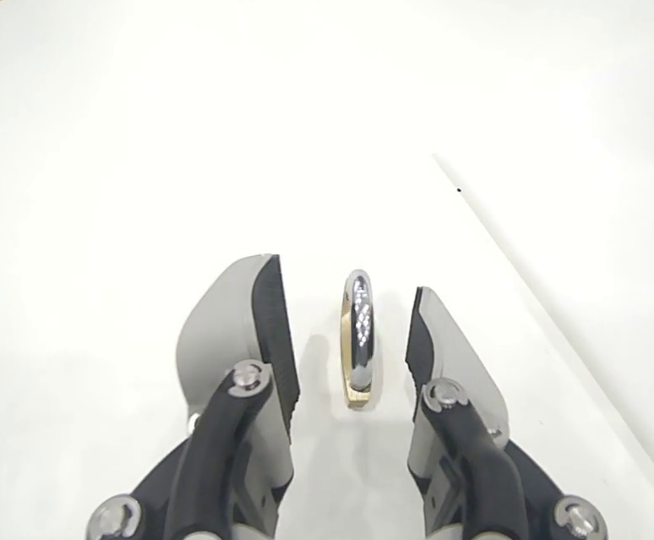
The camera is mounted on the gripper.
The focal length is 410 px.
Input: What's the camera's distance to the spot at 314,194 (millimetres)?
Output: about 202 mm
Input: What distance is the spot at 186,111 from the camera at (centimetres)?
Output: about 22.7 cm
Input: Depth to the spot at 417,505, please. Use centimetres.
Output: about 14.6 cm
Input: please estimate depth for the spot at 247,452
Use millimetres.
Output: about 79 mm
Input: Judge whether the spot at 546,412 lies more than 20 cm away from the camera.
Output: no
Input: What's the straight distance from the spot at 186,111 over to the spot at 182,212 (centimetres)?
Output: about 6.2 cm
